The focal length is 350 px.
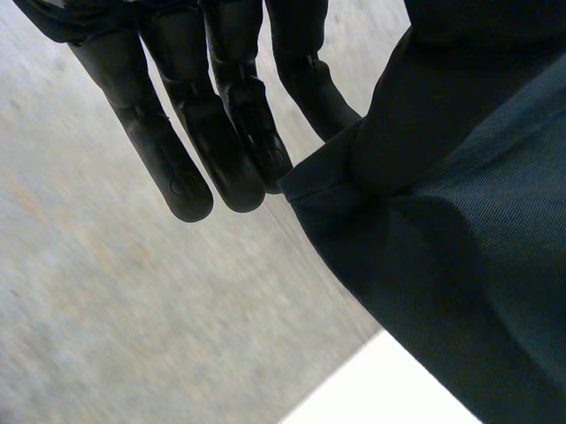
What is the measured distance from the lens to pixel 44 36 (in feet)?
2.043

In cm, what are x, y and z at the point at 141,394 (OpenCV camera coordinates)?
(-24.8, 31.2, 59.8)

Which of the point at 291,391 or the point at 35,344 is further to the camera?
the point at 291,391

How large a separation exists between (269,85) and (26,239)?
52.6 centimetres

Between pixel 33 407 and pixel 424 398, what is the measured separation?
1.997ft

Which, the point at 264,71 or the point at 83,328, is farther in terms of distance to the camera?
the point at 264,71

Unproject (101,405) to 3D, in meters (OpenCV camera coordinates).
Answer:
(-0.309, 0.322, 0.582)

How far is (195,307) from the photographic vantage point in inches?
24.93

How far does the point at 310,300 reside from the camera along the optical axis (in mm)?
685

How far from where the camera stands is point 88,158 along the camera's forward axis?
618 millimetres

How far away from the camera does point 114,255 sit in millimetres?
611

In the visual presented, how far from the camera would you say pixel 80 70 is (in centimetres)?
63.1

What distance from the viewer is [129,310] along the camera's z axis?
607 millimetres

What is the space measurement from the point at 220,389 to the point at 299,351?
160mm

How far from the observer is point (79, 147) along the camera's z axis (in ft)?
2.024

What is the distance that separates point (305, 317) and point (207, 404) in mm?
235
